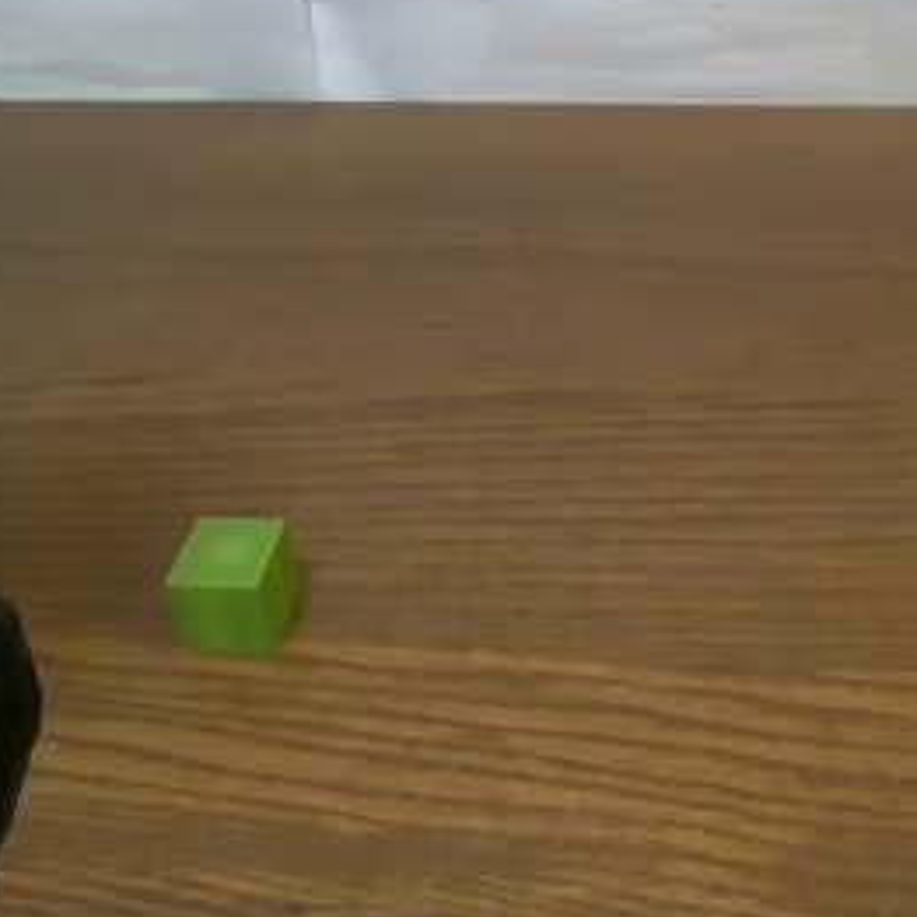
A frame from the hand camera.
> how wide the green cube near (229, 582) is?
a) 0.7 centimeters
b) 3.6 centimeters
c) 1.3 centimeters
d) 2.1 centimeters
b)
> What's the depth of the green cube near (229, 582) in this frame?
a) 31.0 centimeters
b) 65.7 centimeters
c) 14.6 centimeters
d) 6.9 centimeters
a)
